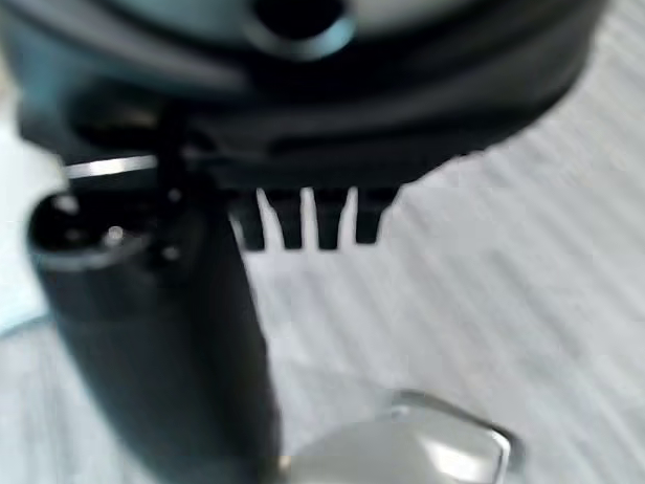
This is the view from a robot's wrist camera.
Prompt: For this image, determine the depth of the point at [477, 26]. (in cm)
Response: 5 centimetres

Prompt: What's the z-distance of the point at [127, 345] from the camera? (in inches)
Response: 3 inches

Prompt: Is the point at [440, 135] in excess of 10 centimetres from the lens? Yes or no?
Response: no

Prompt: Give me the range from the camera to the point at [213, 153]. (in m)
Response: 0.06 metres

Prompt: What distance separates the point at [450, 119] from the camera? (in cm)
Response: 6 centimetres

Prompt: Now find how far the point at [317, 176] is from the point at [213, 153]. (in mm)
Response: 22 millimetres

